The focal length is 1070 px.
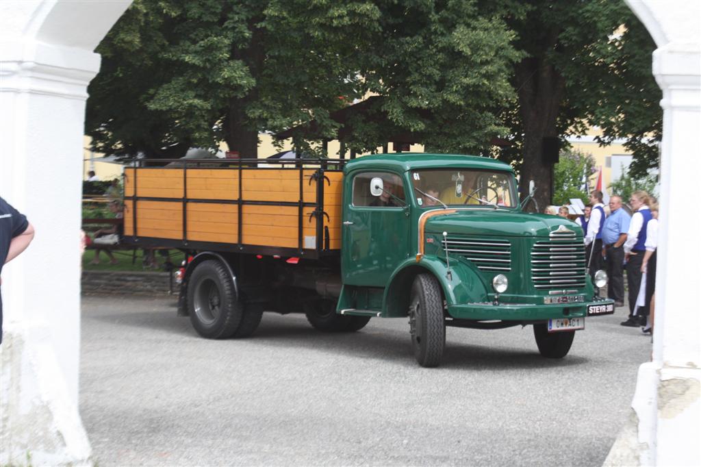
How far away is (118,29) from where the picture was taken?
714 inches

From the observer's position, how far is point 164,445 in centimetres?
728

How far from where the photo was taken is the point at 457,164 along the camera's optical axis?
12.2m

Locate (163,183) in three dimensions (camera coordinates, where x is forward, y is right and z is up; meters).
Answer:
(14.56, -2.54, 0.67)

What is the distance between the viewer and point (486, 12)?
67.4ft

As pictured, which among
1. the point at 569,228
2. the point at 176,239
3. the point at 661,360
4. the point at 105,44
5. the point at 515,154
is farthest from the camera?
the point at 515,154

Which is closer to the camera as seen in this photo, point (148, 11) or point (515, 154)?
point (148, 11)

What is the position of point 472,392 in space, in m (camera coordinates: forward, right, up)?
(9.52, 1.08, -1.41)

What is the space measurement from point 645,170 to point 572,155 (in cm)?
2080

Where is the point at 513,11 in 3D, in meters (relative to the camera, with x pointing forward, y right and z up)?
(20.77, 3.15, 4.29)

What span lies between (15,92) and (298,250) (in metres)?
6.19

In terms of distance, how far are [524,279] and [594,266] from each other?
6.21 meters

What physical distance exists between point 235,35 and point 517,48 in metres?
6.96

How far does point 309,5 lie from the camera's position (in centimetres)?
1867

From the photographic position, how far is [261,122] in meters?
19.0

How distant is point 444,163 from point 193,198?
373cm

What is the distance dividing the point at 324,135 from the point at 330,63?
1609 mm

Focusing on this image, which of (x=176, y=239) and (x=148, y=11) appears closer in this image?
(x=176, y=239)

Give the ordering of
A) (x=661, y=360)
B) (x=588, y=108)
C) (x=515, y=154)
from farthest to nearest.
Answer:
(x=515, y=154) → (x=588, y=108) → (x=661, y=360)

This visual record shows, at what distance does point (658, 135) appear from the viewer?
23.7m

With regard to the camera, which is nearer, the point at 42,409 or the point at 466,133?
the point at 42,409

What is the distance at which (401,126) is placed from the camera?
19.7m

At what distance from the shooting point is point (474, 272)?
1112 cm
